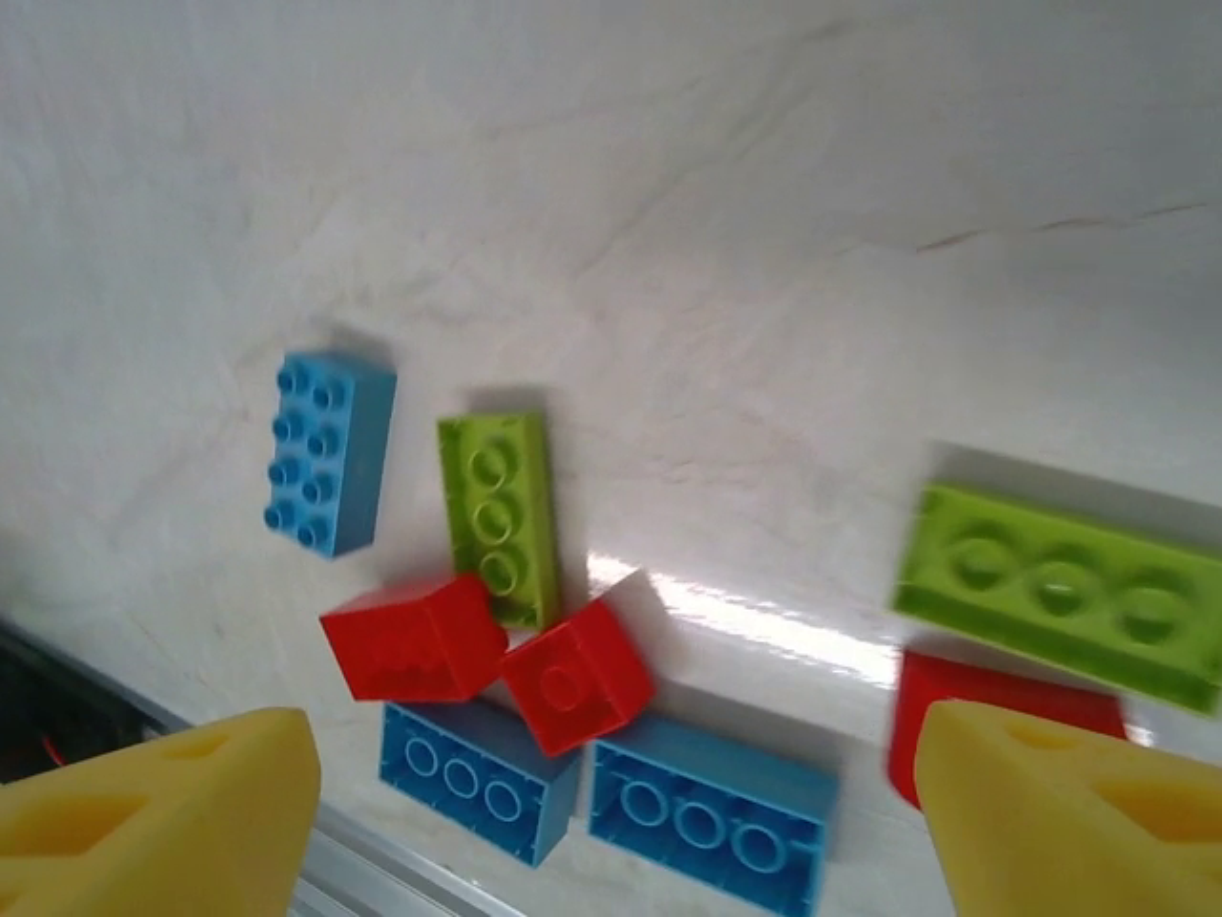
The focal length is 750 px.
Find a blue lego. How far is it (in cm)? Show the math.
Pixel: (337, 396)
Endpoints: (276, 447), (382, 462)
Size in the image = √((382 − 276)² + (462 − 447)²) = 107 px
Actual size ≈ 3.6 cm
Depth = focal length × actual size / size in the image = 750 × 3.6 / 107 = 25.2 cm
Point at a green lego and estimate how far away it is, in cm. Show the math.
Pixel: (1114, 606)
Endpoints: (1050, 661), (1092, 524)
Size in the image = √((1092 − 1050)² + (661 − 524)²) = 143 px
Actual size ≈ 3.1 cm
Depth = focal length × actual size / size in the image = 750 × 3.1 / 143 = 16.3 cm
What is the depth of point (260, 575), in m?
0.297
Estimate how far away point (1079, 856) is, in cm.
6.3
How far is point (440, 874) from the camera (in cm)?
27.9
